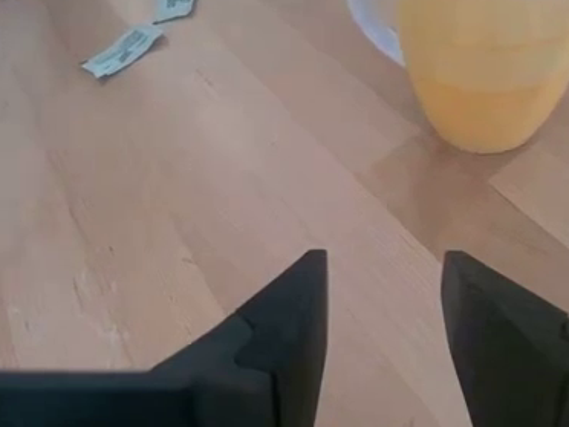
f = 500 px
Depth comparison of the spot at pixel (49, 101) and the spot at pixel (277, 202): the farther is the spot at pixel (49, 101).
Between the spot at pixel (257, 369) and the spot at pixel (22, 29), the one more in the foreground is the spot at pixel (257, 369).
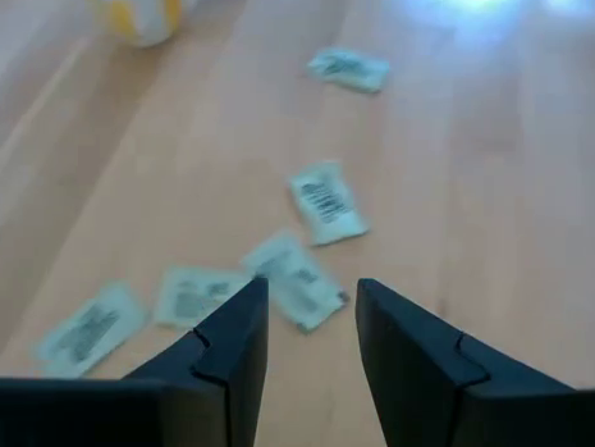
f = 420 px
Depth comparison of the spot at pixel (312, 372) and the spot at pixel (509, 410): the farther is the spot at pixel (312, 372).
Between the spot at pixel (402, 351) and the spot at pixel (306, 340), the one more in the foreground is the spot at pixel (402, 351).
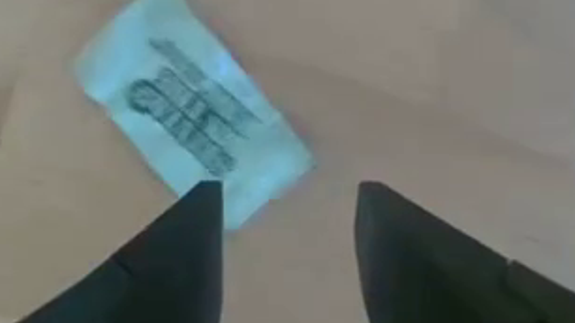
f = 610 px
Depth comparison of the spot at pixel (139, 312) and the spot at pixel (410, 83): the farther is the spot at pixel (410, 83).
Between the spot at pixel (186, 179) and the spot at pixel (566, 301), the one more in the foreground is the spot at pixel (566, 301).
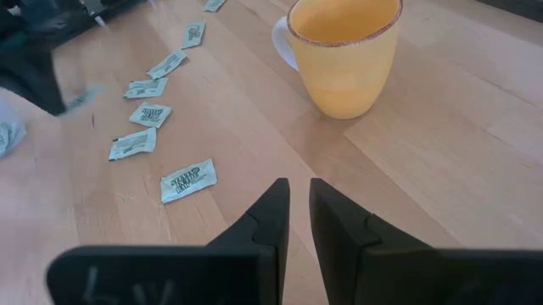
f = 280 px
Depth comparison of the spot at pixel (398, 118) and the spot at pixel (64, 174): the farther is the spot at pixel (64, 174).
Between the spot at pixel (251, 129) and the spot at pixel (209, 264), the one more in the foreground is the spot at pixel (209, 264).
